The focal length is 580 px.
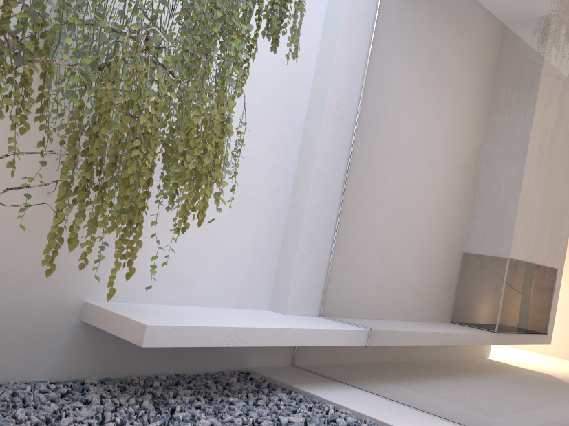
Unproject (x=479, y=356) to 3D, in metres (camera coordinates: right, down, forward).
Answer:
(1.06, 0.79, 3.00)

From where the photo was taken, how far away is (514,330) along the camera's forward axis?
2858 millimetres

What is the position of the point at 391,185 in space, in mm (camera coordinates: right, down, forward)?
(688, -182, 3765)

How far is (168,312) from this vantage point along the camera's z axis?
329cm

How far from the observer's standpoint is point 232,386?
140 inches

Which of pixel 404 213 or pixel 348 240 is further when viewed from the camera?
pixel 348 240

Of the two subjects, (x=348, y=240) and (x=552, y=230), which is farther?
(x=348, y=240)

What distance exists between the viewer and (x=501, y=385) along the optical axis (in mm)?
2859

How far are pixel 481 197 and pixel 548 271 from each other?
62 cm

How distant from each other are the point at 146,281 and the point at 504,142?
7.09ft

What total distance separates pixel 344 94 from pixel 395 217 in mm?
979

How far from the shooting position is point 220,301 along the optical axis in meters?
3.83

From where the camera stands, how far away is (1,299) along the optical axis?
3.14m

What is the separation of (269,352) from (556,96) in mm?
2493

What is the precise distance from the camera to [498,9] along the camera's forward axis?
334cm

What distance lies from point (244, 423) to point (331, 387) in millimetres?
918

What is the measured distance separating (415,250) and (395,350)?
0.63 meters

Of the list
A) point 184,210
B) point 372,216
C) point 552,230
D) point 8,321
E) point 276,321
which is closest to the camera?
point 184,210

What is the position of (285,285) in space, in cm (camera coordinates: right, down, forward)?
(2, 49, 397)

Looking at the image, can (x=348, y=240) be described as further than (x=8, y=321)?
Yes

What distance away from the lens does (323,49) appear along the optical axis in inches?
162

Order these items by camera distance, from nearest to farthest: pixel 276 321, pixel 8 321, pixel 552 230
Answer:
pixel 552 230
pixel 8 321
pixel 276 321

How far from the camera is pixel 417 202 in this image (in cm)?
356
